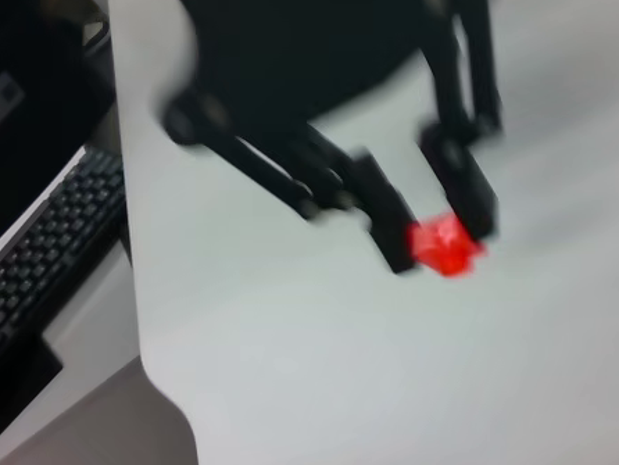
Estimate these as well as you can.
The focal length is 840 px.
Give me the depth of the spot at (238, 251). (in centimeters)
42
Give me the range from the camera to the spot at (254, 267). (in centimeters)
41
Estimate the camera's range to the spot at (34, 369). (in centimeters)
76
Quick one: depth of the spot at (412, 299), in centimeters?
34
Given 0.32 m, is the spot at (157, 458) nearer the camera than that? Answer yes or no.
no
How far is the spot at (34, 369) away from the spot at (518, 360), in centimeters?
56
